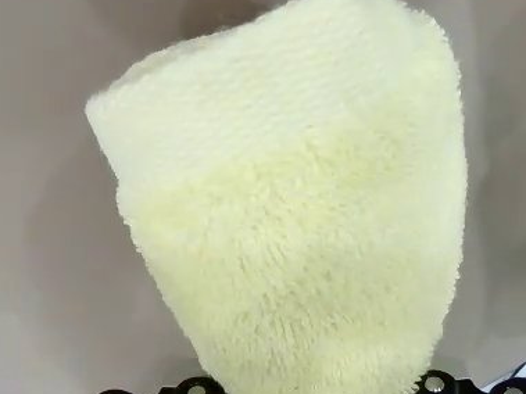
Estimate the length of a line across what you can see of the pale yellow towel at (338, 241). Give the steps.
Actual span ≈ 6.9 cm
Edges: (174, 315), (467, 184)
Apparent span = sqrt((467 - 174)^2 + (315 - 184)^2) = 321 px
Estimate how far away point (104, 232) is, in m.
0.152
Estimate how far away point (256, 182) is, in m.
0.089
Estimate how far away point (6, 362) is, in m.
0.157
